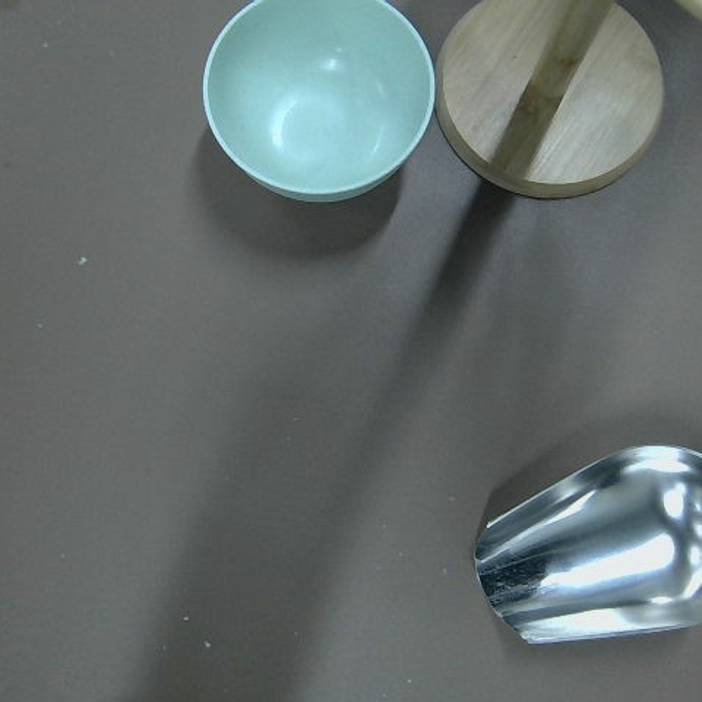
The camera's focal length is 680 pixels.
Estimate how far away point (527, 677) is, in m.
0.39
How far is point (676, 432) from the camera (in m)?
0.41
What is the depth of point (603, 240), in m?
0.43
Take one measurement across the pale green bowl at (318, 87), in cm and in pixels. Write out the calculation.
Physical span: about 13.3 cm
Edges: (204, 100), (433, 100)
Span in the image = 433 - 204 = 229 px
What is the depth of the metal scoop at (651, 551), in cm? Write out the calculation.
Physical span: about 9.9 cm
Edges: (639, 448), (661, 629)
Span in the image = sqrt((661 - 639)^2 + (629 - 448)^2) = 182 px
Depth = focal length * physical span / span in the image = 680 * 9.9 / 182 = 37.0 cm
